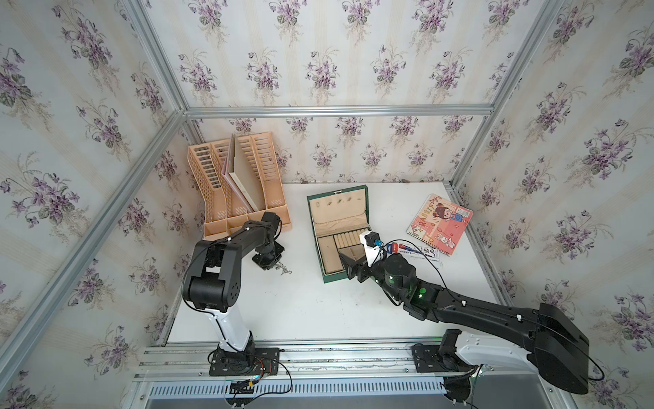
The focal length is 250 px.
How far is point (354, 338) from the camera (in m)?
0.80
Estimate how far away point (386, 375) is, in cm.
72.6
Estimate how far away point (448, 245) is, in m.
1.00
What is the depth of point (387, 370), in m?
0.74
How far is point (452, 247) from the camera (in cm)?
99.9
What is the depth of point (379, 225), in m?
1.06
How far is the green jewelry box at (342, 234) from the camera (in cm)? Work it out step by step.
Physical span ≈ 21.9 cm
Endpoints: (315, 239), (369, 229)
Apparent span = sqrt((369 - 315)^2 + (239 - 229)^2) = 55 px
Distance from the camera = focal length * physical span / apparent span = 250 * 21.9 / 55 = 99.5 cm
